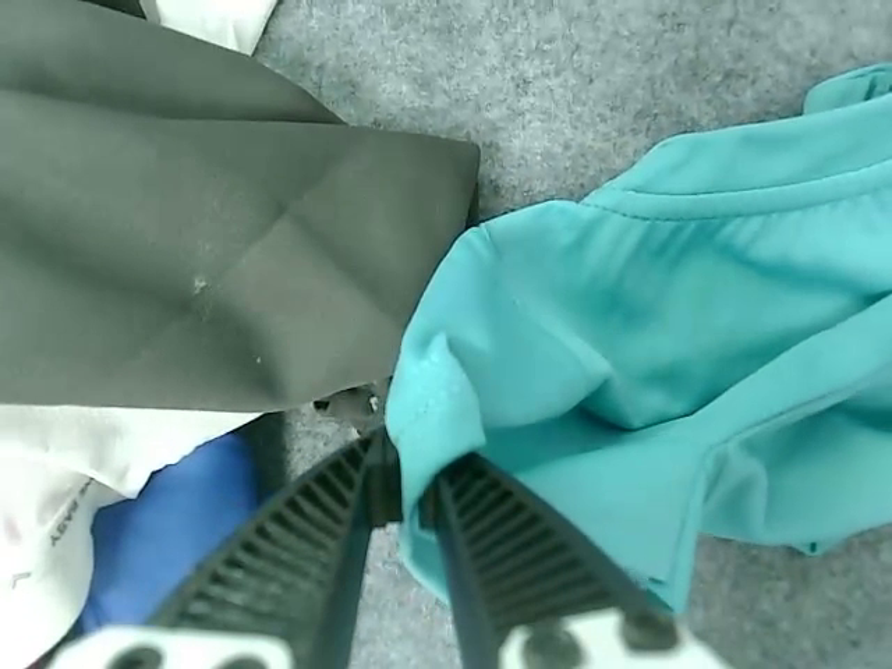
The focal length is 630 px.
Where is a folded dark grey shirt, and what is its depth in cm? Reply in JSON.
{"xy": [211, 237], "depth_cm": 15.6}
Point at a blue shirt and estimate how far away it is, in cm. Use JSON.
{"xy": [183, 523], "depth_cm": 18.9}
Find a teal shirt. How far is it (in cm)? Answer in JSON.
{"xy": [655, 321], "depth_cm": 18.1}
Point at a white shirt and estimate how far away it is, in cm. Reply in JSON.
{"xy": [56, 475], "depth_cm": 15.7}
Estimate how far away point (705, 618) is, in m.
0.215
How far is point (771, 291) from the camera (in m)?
0.179
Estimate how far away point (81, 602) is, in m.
0.170
